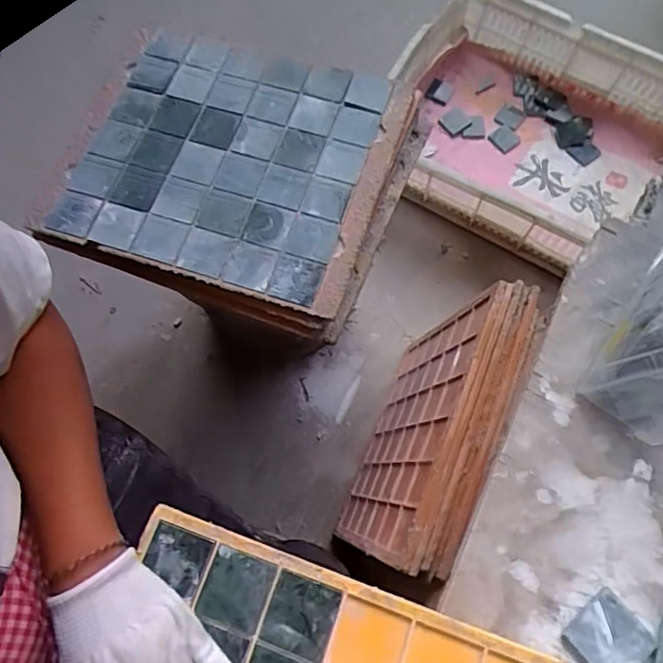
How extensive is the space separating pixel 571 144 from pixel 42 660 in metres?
0.995

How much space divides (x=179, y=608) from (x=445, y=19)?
32.68 inches

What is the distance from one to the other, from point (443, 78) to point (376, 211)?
0.439 metres

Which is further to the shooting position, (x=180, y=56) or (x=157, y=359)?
(x=157, y=359)

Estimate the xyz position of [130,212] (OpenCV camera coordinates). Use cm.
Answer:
(-20.7, -12.4, 56.4)

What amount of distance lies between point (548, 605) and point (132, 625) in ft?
0.969

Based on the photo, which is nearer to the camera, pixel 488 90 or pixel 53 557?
pixel 53 557

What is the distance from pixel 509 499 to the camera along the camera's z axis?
1.409 ft

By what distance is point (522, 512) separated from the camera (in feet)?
1.400

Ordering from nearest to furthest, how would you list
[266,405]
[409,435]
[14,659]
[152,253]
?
[14,659], [152,253], [409,435], [266,405]

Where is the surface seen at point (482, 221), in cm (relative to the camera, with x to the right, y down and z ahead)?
(25.4, -18.6, 92.0)

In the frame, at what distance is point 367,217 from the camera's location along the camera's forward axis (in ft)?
1.891

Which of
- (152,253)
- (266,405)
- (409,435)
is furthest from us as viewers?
(266,405)

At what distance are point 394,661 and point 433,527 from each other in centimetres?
17.1

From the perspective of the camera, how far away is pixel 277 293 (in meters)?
0.555

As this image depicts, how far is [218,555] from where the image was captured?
0.415m

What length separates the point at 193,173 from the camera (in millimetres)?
575

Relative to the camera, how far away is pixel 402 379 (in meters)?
0.886

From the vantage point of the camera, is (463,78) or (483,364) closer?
(483,364)

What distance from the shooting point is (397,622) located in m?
0.396

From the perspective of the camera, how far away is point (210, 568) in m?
0.411

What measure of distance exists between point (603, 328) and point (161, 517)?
394 mm

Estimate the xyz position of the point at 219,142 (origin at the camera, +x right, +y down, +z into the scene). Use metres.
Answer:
(-0.119, -0.201, 0.579)
